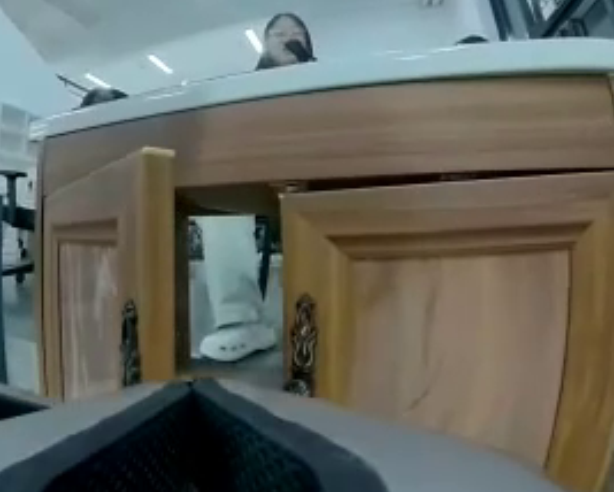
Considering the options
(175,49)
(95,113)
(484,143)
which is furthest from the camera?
(175,49)

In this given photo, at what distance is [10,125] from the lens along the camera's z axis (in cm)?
292.2

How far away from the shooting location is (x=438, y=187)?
0.257 metres

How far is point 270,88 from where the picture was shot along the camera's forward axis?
0.876 feet

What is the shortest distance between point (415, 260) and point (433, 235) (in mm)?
23

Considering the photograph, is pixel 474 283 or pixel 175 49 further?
pixel 175 49

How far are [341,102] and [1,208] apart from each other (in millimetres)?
1077

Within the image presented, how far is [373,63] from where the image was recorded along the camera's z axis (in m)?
0.254

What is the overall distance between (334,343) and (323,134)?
0.531 feet

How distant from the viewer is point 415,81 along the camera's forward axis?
25.3cm

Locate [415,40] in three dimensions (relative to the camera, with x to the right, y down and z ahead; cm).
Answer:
(227.4, -382.4, 615.5)

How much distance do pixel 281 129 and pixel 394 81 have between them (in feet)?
0.312

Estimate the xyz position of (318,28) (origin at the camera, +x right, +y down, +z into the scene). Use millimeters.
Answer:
(434, -4287, 6274)

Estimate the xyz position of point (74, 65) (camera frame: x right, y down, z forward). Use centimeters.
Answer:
(-524.7, -422.7, 614.1)

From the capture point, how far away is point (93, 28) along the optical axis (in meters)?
5.732

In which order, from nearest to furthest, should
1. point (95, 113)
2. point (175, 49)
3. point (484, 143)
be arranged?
1. point (484, 143)
2. point (95, 113)
3. point (175, 49)

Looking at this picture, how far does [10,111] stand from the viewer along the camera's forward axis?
2.900 m

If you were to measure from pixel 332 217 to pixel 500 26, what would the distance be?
21.506 feet

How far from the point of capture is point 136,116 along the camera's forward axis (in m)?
0.285

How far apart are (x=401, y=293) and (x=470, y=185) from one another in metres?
0.093

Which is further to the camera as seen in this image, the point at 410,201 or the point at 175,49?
the point at 175,49

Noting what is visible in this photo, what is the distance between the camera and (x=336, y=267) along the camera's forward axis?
27.4cm
